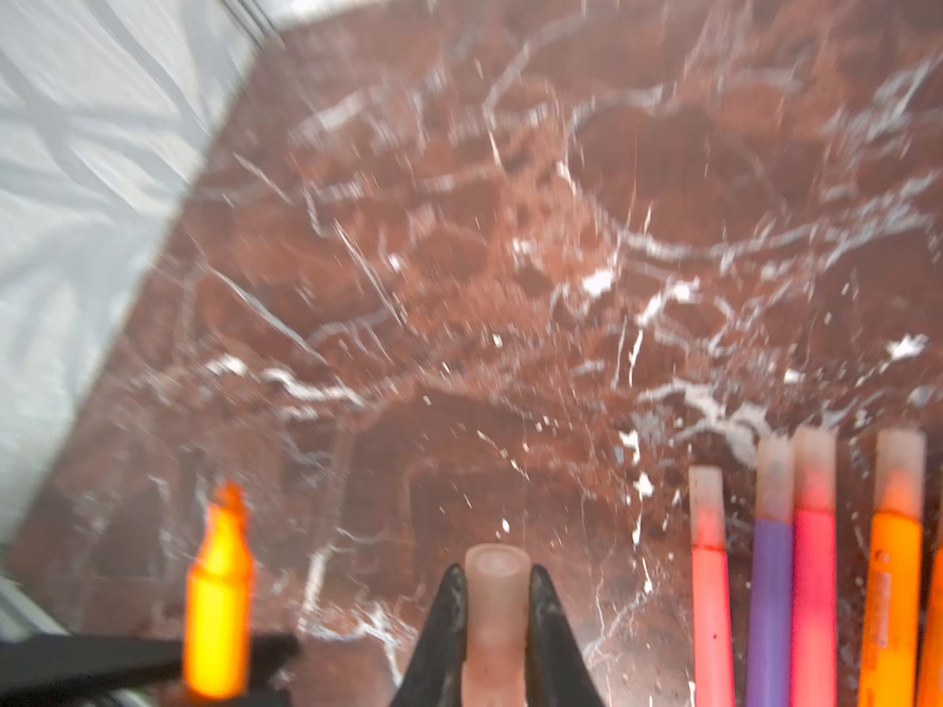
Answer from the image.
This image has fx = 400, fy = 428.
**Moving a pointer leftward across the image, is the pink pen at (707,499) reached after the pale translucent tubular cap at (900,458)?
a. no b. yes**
b.

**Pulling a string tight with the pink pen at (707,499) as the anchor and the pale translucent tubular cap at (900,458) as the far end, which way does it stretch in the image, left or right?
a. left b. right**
b.

